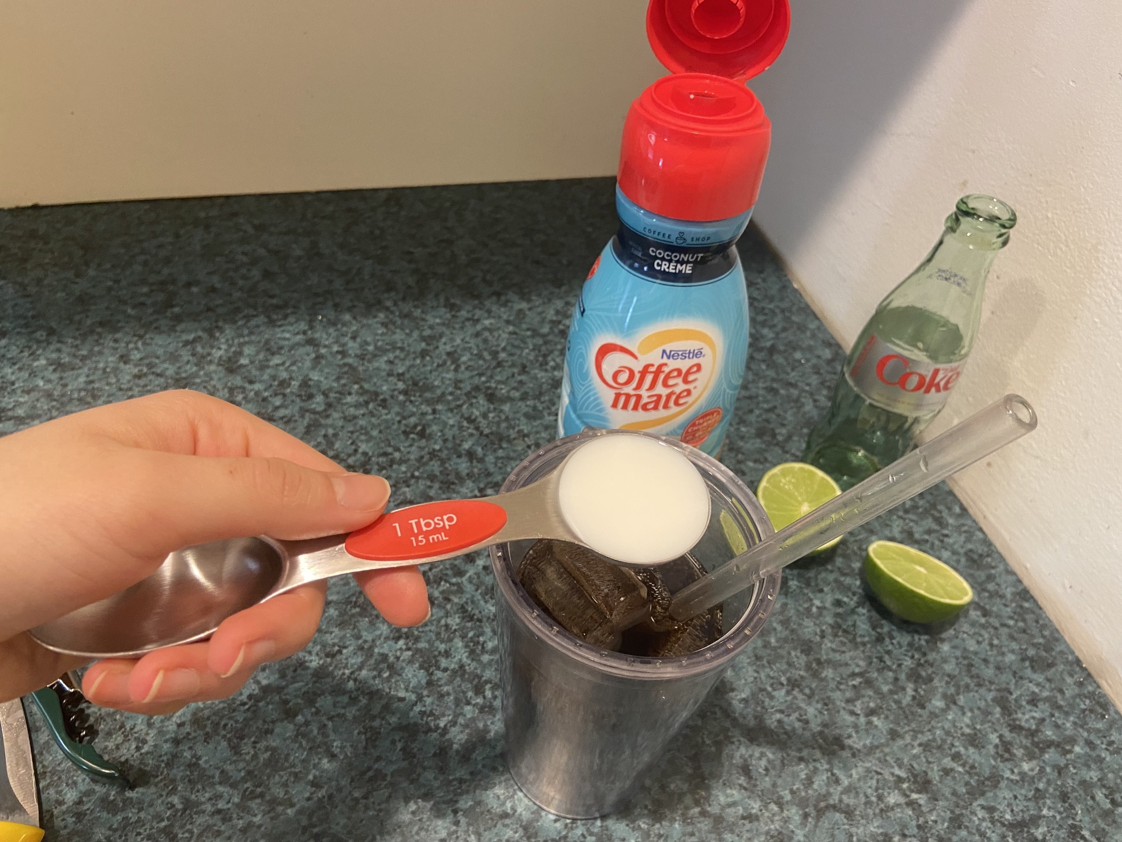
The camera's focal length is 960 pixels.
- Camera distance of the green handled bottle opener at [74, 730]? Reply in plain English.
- About 12 in from the camera.
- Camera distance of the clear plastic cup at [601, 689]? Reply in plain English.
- About 11 in from the camera.
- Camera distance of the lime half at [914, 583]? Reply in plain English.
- About 15 in from the camera.
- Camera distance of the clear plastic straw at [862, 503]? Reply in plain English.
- About 10 in from the camera.
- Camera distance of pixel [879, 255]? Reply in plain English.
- About 18 in from the camera.
